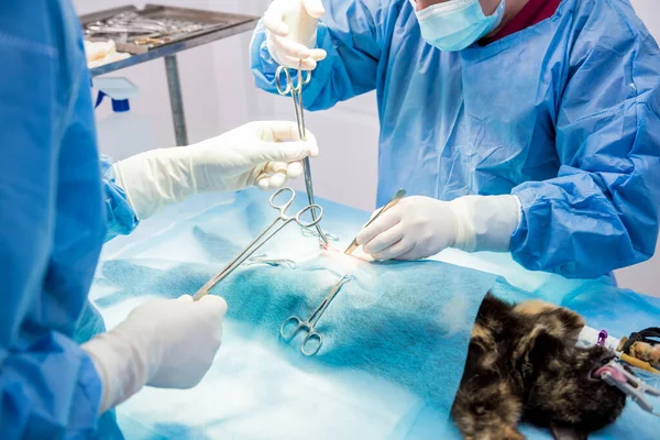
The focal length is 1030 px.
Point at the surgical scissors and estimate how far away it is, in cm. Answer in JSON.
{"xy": [299, 121], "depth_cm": 112.2}
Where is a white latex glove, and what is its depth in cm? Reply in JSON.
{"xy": [215, 165], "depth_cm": 113.3}
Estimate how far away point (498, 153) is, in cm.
115.7
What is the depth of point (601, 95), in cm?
108.3
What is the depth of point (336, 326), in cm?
103.0
